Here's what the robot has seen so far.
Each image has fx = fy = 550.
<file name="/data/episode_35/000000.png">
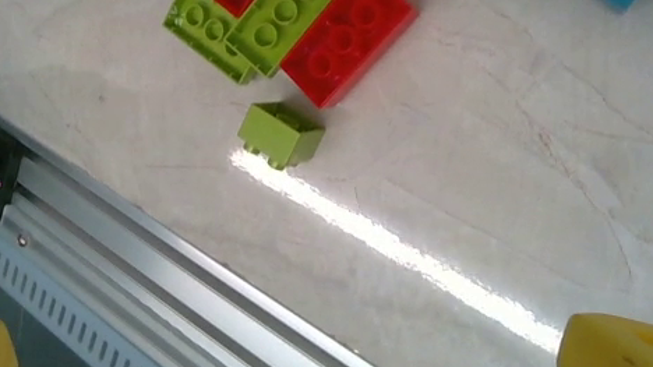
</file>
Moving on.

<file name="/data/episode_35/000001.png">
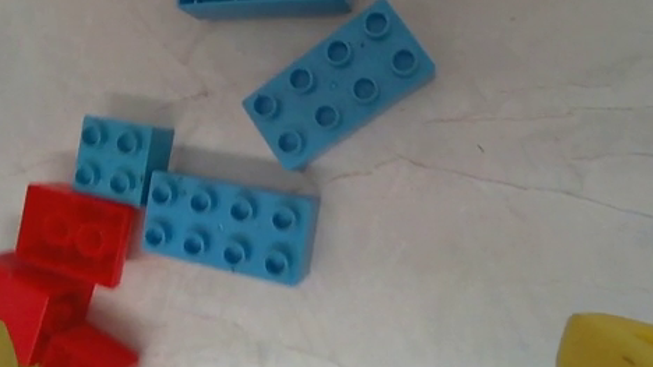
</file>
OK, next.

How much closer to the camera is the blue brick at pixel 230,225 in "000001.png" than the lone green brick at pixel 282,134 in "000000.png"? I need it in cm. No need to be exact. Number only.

7

